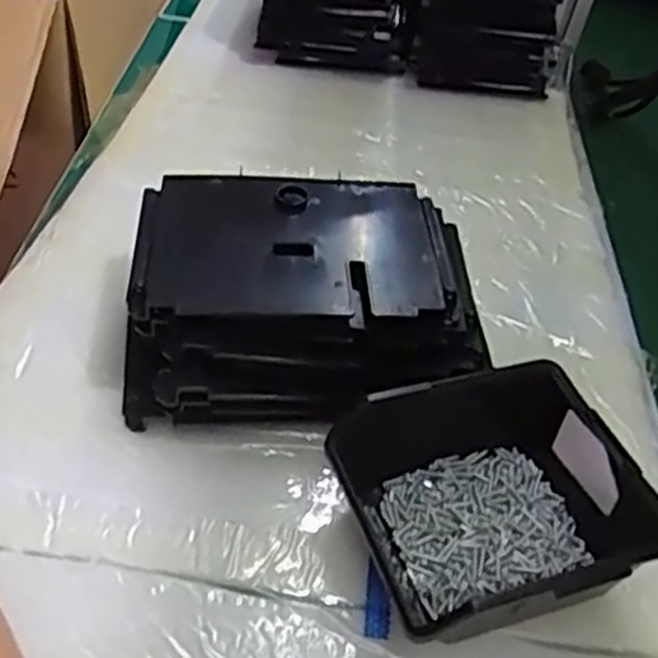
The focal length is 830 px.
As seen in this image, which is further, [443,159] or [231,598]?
[443,159]

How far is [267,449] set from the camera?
1.525 feet

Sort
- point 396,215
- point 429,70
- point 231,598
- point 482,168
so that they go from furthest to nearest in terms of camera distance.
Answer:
point 429,70 > point 482,168 > point 396,215 > point 231,598

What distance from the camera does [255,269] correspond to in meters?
0.473

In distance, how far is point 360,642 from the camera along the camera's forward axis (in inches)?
15.54

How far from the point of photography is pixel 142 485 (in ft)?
1.451

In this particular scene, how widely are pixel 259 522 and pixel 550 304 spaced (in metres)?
0.272

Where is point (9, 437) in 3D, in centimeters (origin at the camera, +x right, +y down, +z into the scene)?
(-17.8, 6.1, 46.0)

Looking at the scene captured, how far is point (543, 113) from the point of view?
793 mm

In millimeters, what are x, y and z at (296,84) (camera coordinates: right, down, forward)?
(-31, -233, 783)

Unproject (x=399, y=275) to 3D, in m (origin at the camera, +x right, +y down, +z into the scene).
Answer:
(0.040, -0.031, 0.478)

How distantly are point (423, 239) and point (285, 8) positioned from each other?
377 millimetres

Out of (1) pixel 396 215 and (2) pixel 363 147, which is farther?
(2) pixel 363 147

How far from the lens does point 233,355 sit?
1.455 feet

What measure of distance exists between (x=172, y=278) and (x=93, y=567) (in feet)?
0.505

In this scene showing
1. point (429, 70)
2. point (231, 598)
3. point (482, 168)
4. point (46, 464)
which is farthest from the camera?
point (429, 70)

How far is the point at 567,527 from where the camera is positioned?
1.434ft

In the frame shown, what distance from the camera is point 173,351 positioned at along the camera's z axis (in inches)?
17.61

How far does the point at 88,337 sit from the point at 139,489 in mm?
124

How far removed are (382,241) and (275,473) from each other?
0.496ft

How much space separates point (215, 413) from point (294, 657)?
0.136 meters

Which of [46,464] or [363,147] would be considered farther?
[363,147]

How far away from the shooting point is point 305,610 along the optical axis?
403mm
